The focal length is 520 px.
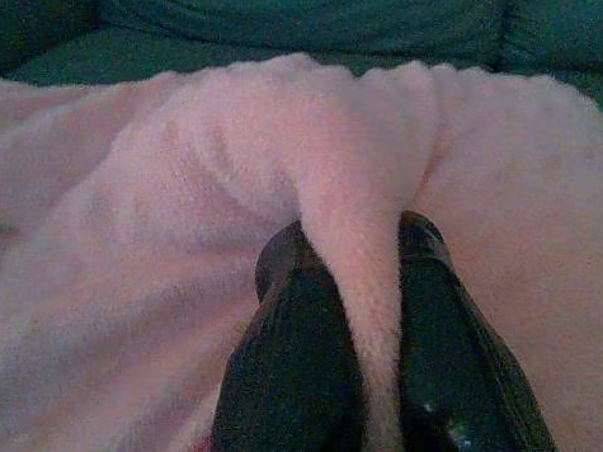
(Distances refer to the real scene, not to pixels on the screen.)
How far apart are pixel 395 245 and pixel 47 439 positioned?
0.071 metres

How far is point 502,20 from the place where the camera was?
0.548 metres

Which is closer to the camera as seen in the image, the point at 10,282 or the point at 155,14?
the point at 10,282

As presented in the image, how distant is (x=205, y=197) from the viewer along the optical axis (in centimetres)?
10.2

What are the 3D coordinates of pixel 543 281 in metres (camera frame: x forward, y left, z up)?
(0.114, -0.054, -0.012)

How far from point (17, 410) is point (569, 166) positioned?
152 millimetres

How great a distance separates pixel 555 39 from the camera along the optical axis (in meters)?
0.541

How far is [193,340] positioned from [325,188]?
0.140 ft

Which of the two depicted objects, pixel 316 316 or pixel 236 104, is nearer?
pixel 316 316

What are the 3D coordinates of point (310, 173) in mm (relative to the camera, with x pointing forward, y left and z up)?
(79, -1, 8)

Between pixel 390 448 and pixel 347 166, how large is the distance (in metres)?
0.039

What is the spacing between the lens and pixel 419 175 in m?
0.124

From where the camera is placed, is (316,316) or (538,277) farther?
(538,277)

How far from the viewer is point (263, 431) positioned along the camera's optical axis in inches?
2.18

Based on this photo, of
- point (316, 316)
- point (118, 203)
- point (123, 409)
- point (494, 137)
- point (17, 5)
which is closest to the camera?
point (316, 316)

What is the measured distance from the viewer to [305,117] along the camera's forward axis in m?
0.088

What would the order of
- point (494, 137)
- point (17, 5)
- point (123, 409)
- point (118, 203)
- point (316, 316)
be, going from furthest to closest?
1. point (17, 5)
2. point (494, 137)
3. point (118, 203)
4. point (123, 409)
5. point (316, 316)

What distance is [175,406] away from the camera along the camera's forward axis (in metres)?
0.090

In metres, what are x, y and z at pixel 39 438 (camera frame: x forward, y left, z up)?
(0.093, 0.046, -0.038)

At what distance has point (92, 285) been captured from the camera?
0.106 meters

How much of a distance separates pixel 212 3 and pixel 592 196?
0.517m

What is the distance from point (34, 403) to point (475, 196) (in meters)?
0.107

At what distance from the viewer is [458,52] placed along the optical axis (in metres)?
0.565
